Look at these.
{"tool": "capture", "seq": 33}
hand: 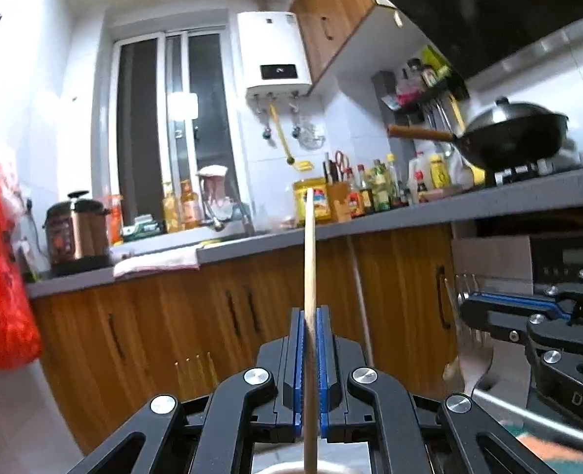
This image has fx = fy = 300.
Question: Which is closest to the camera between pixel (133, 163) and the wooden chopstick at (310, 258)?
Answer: The wooden chopstick at (310, 258)

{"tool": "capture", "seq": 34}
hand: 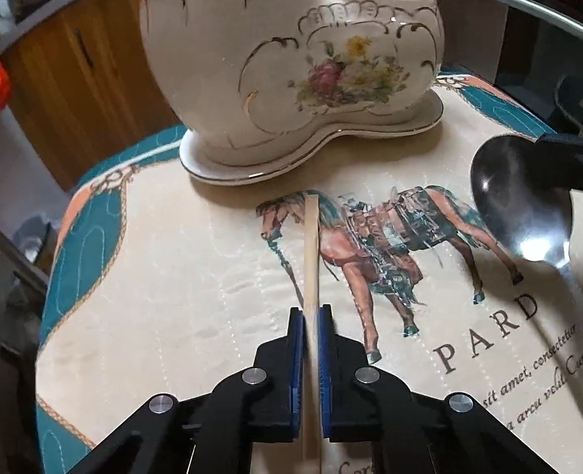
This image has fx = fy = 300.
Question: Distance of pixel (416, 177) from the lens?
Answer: 0.169 meters

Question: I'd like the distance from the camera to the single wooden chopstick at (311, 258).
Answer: 0.147 meters

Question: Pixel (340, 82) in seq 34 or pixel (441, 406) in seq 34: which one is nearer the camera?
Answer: Pixel (441, 406) in seq 34

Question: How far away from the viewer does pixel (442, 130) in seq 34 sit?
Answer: 0.194 meters

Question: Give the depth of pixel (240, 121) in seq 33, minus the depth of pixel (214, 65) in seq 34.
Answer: 1.408 meters

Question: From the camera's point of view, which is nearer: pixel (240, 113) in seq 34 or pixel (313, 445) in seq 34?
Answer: Pixel (313, 445) in seq 34

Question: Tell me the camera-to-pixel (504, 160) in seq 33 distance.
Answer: 0.609 meters

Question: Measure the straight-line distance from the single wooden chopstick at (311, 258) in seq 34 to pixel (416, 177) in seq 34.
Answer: 0.083 meters

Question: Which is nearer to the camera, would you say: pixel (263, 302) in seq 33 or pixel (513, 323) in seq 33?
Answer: Pixel (513, 323) in seq 33

